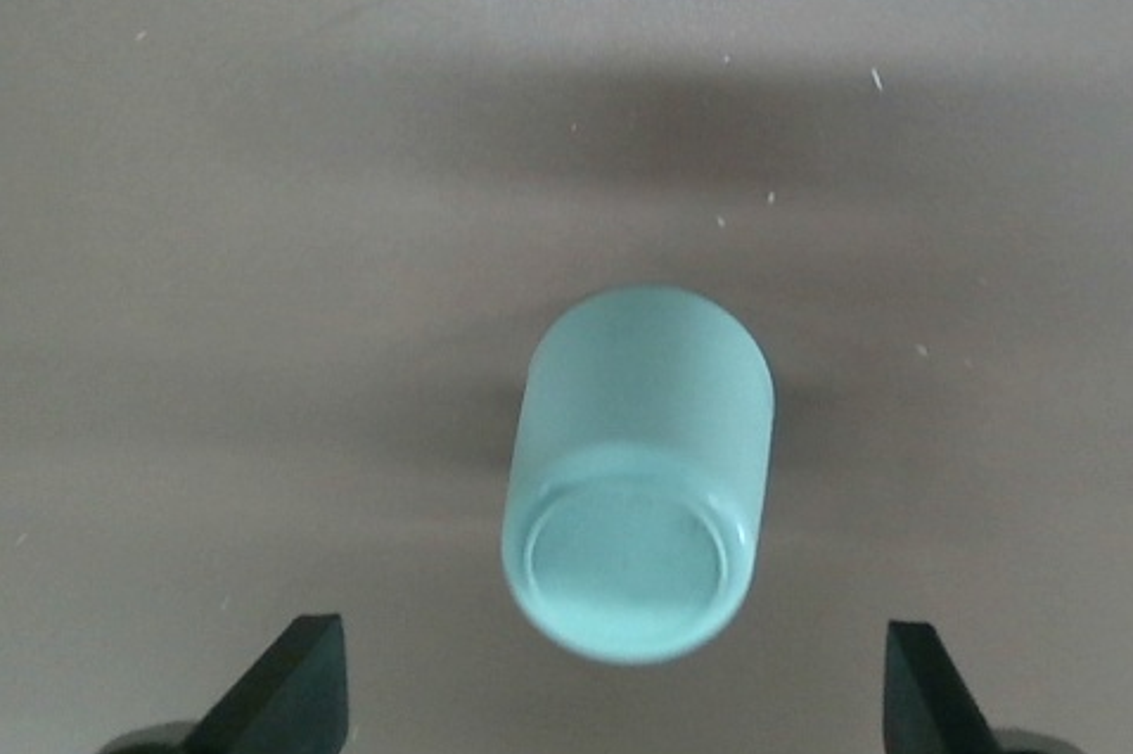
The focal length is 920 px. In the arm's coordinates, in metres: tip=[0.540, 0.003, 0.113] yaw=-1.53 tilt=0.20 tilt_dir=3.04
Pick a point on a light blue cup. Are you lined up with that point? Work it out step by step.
Light blue cup: pixel (641, 461)
Spot straight below the gripper: (637, 548)
Offset right in the picture ≈ 0.001 m
Offset up in the picture ≈ 0.019 m
Picture right, in the arm's axes = (cos(yaw), sin(yaw)) = (cos(-1.53), sin(-1.53)) = (0.041, -0.999)
Picture up, in the arm's axes = (-sin(yaw), cos(yaw)) = (0.999, 0.041)
Move = offset right × picture right + offset up × picture up = 0.001 × (0.041, -0.999) + 0.019 × (0.999, 0.041) = (0.019, 0.000) m
New position = tip + move = (0.540, 0.003) + (0.019, 0.000) = (0.559, 0.003) m
Length of the move = √(0.019² + 0.000²) = 0.019 m
Lined up (within 0.02 m)? 0.019 < 0.02, so yes
